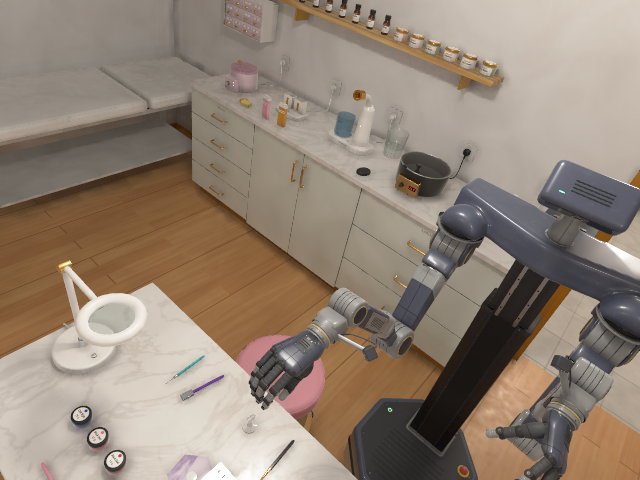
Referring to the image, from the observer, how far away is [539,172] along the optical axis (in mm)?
2117

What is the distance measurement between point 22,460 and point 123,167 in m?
2.333

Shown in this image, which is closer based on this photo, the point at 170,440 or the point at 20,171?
the point at 170,440

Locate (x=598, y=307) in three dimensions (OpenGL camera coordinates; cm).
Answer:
(64.0, -15.5, -100.9)

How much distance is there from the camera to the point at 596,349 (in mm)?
1001

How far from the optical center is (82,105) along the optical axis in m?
2.631

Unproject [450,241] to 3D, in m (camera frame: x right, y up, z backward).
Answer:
(0.343, -0.004, -1.154)

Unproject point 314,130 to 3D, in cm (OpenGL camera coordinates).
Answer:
(-3.2, 63.5, -254.8)

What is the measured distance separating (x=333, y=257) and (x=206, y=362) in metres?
1.327

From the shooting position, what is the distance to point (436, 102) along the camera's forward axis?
2.318m

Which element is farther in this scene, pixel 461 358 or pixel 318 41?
pixel 318 41

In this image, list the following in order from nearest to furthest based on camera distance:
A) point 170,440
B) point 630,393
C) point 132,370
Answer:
point 170,440
point 132,370
point 630,393

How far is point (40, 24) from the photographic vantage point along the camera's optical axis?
110.19 inches

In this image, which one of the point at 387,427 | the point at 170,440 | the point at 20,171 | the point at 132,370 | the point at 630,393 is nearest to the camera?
the point at 170,440

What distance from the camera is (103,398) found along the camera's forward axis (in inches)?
47.30

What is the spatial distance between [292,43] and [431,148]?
1139mm

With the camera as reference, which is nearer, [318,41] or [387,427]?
[387,427]

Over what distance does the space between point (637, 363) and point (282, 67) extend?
2955 millimetres

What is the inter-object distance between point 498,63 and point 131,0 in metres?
2.597

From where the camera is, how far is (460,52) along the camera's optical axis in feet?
7.019

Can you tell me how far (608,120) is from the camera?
1855 millimetres

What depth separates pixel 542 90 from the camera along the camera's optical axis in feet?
6.470

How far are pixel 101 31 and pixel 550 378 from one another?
371.2 cm
